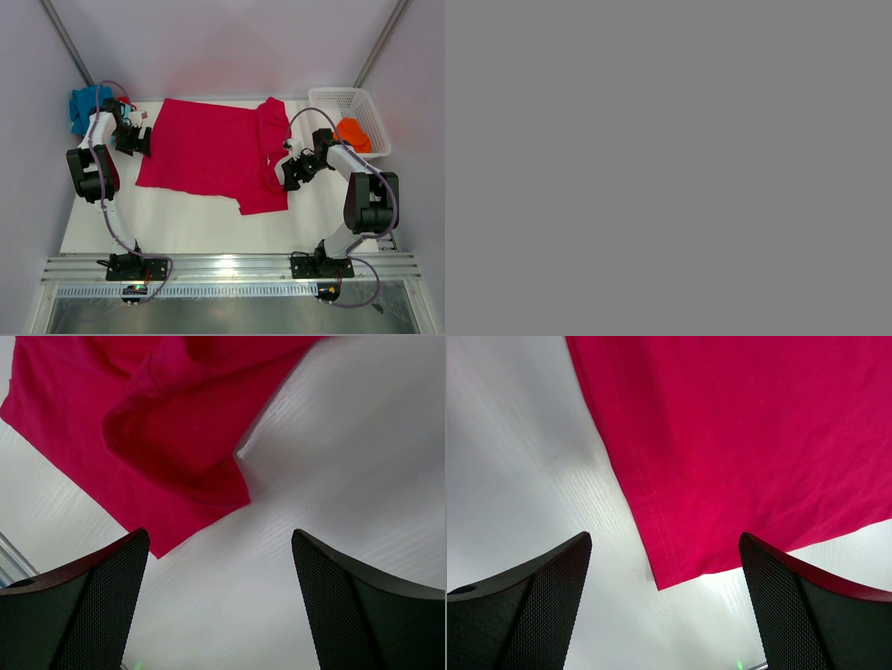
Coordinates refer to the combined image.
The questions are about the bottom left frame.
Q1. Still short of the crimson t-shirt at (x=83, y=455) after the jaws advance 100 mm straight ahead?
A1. No

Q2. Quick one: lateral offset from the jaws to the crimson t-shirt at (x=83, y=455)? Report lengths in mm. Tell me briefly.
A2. Close to 103 mm left.

